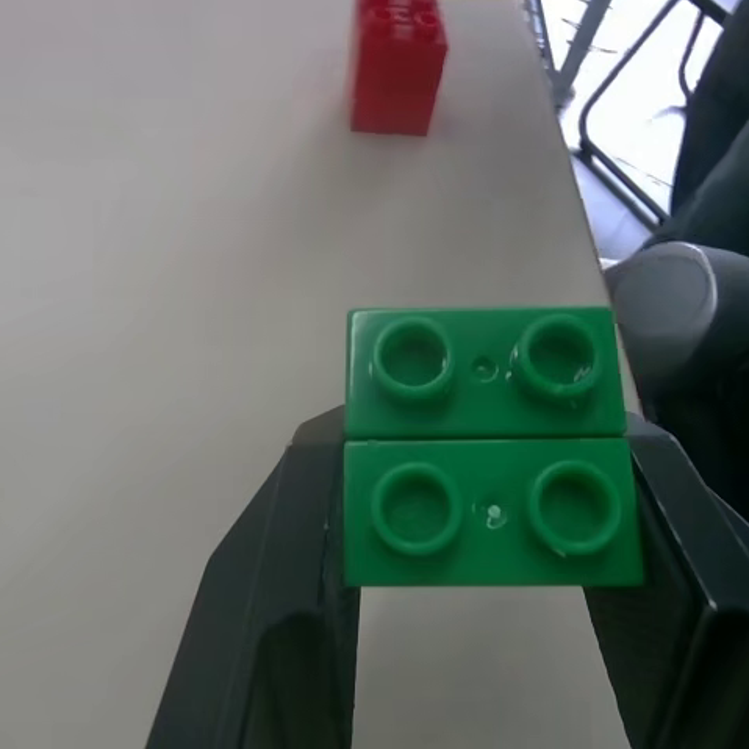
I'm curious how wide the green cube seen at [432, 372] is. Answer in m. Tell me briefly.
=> About 0.016 m.
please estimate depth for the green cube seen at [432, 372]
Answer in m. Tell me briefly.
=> I'd estimate 0.077 m.
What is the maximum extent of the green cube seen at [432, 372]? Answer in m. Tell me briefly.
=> Approximately 0.034 m.
